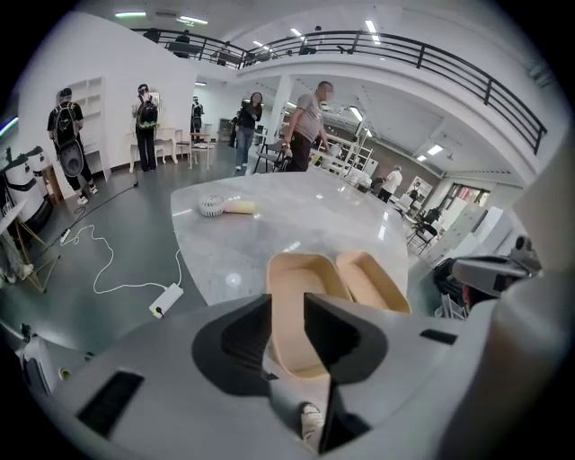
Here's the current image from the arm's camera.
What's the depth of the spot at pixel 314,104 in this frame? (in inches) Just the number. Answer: 51.8
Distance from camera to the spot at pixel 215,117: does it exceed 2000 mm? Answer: yes
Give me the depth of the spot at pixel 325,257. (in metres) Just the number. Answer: 0.227
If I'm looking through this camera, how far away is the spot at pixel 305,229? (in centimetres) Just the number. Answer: 35.3
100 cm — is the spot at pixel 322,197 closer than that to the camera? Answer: yes
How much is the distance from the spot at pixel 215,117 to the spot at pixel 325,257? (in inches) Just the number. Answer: 242.2
